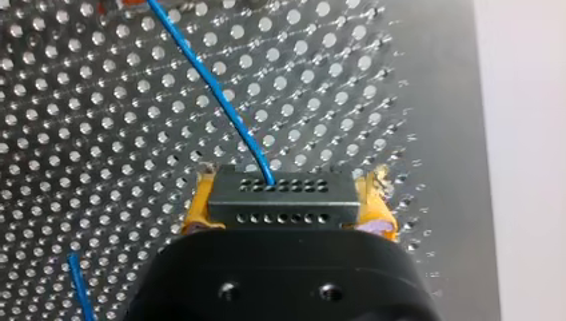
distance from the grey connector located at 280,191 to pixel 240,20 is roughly 195 millimeters
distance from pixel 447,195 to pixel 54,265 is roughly 355 millimeters
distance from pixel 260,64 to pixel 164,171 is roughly 119 millimeters
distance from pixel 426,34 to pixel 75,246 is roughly 344 millimeters
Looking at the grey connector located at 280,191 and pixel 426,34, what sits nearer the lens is the grey connector located at 280,191.
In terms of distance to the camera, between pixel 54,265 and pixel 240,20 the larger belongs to pixel 54,265.
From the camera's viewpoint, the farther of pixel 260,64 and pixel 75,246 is pixel 75,246.
